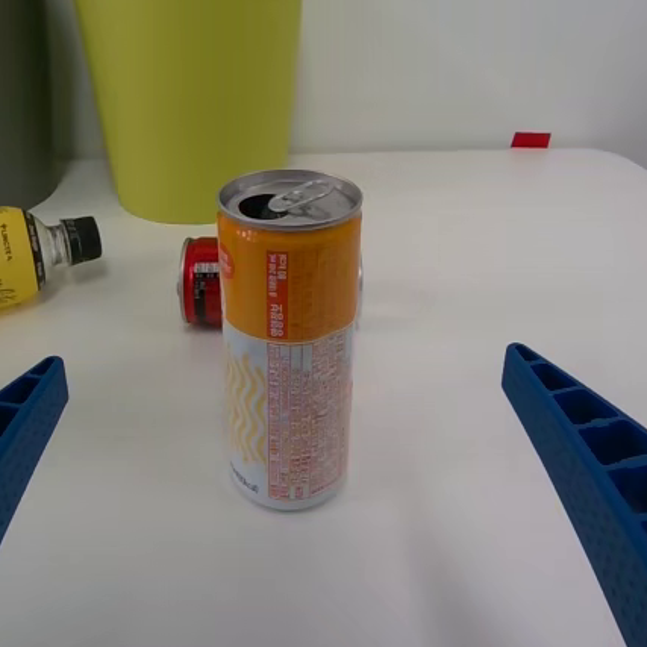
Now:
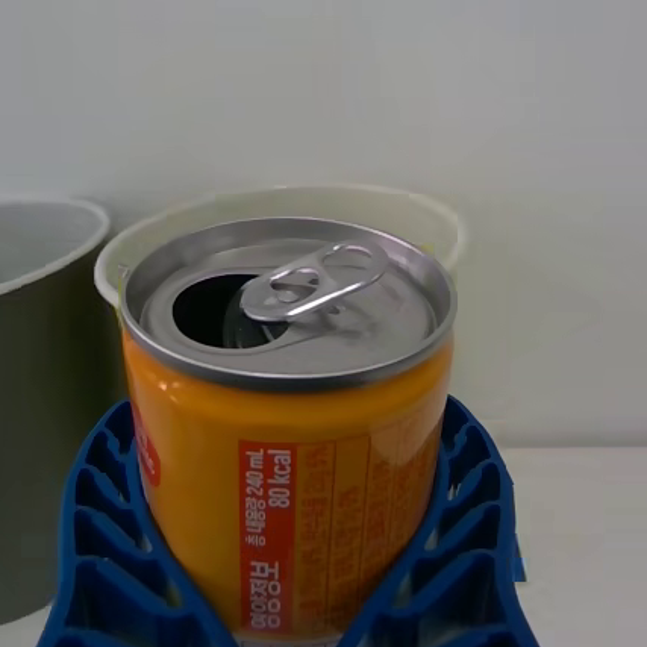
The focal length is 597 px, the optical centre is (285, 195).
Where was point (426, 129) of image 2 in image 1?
out of view
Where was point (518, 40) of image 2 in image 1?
out of view
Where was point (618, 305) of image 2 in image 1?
[421, 41]
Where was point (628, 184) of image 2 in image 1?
out of view
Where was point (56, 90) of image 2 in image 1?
out of view
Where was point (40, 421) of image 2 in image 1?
[3, 59]
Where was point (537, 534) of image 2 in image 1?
[358, 182]
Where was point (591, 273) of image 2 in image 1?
[403, 15]
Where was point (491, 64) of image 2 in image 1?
out of view
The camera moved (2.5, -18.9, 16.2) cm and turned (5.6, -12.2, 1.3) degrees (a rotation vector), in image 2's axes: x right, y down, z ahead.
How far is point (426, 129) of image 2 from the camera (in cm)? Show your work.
In image 1: out of view, so can't triangulate
Depth ≈ 40.9 cm
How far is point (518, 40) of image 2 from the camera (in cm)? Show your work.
In image 1: out of view, so can't triangulate
Depth ≈ 38.4 cm
